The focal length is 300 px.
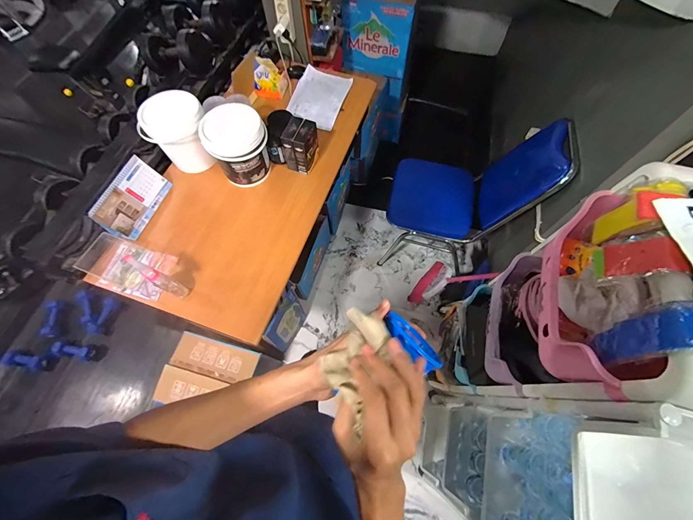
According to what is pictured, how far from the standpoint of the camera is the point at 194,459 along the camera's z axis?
0.355m

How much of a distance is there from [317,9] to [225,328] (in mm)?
1438

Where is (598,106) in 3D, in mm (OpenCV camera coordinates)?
(932, -567, 1103)

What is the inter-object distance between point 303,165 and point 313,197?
0.434 feet

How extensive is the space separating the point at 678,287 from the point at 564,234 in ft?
0.802

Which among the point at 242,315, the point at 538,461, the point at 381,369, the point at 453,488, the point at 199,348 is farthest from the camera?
the point at 199,348

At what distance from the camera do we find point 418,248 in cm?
197.3

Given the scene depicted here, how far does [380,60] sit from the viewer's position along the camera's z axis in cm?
183.7

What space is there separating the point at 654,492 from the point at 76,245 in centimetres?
157.0

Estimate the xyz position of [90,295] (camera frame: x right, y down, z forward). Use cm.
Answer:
(-160.4, 22.1, 187.3)

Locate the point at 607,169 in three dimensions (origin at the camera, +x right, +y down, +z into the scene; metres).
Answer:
(0.802, -0.278, 0.919)

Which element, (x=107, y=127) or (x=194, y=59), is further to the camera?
(x=107, y=127)

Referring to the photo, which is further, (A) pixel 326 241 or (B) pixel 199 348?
(A) pixel 326 241

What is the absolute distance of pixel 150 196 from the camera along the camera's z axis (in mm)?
1082

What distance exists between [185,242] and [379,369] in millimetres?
961

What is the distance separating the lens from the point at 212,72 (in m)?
1.395

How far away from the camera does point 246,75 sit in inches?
47.88

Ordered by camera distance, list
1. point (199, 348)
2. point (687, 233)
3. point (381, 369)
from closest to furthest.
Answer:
point (381, 369) < point (687, 233) < point (199, 348)

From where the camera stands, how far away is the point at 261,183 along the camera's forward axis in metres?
1.144

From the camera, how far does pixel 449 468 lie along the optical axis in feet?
3.625

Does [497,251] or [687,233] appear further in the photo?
[497,251]

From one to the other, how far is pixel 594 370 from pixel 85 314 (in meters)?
2.415

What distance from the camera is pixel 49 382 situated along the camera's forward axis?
1.760 m
